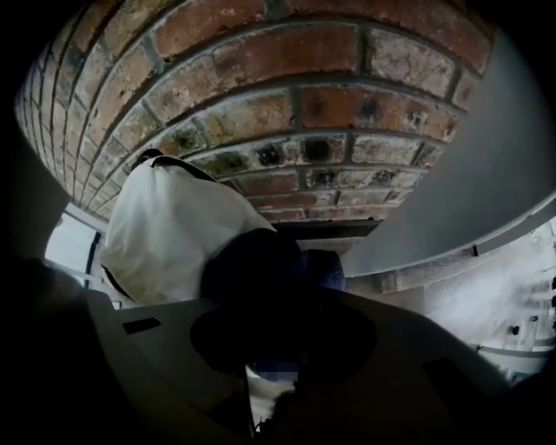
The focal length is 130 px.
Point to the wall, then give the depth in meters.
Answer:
[287,104], 0.108 meters

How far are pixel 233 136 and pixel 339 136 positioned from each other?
13.2 cm

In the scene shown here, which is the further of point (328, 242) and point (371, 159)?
point (328, 242)

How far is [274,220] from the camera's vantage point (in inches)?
14.23

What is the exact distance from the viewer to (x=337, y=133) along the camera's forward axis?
0.436 feet

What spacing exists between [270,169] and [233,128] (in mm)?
80

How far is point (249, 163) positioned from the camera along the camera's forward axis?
0.609 feet

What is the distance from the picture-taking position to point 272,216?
0.344m

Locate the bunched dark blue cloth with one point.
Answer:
(261, 265)

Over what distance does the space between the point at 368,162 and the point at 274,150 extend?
0.455ft

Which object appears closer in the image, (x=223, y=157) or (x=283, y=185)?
(x=223, y=157)

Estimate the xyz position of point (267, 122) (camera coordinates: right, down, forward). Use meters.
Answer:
(-0.017, -0.114, 0.128)

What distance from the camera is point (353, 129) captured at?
125 mm

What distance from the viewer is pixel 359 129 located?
0.402 feet

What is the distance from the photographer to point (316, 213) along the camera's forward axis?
31.6cm

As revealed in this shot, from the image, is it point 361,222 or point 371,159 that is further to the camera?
point 361,222

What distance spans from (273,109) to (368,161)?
0.148 metres

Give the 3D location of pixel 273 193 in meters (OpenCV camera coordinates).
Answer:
(-0.017, -0.057, 0.252)

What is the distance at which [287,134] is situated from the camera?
14.1 cm
